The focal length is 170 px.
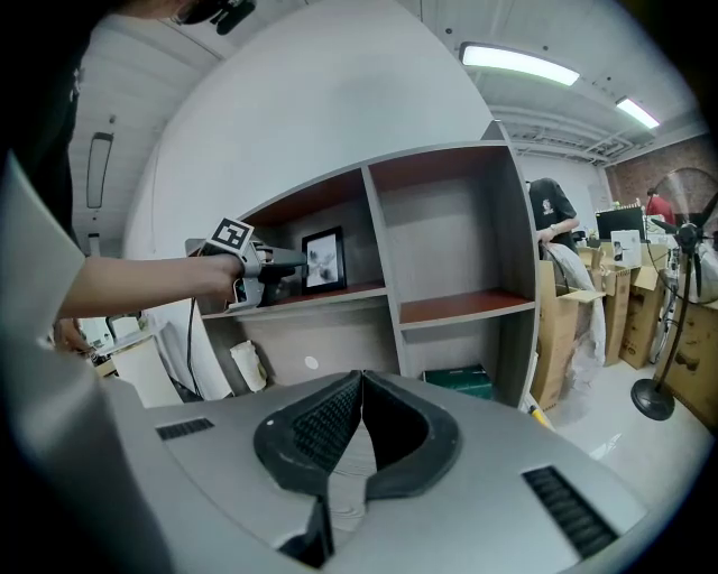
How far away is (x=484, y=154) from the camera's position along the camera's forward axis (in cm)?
20.9

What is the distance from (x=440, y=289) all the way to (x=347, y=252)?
24.1 centimetres

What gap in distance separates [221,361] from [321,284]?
50.6 cm

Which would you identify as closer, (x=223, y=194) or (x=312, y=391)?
(x=312, y=391)

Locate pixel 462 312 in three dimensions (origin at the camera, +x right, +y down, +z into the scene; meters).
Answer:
(0.173, 0.043, 0.261)

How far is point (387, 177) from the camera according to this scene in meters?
0.292

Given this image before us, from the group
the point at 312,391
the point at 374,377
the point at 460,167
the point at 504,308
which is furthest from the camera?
the point at 460,167

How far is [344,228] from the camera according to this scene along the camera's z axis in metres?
0.404

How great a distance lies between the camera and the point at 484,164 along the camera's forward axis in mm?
243

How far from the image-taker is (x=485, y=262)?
1.100 ft

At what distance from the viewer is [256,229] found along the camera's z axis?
37.9 cm

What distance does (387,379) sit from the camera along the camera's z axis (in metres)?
0.094

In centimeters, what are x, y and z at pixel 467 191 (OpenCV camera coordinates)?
(23.8, -21.4, 31.3)

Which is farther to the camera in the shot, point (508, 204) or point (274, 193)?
point (274, 193)

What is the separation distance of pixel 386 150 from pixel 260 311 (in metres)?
0.482

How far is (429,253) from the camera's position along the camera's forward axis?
0.366 m

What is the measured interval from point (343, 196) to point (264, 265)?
22.2cm

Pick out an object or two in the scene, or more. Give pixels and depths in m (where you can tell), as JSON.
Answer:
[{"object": "green box", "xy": [459, 381], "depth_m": 0.345}, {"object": "white bag", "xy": [245, 364], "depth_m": 0.510}, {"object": "shelf stand open cardboard boxes", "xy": [567, 338]}]
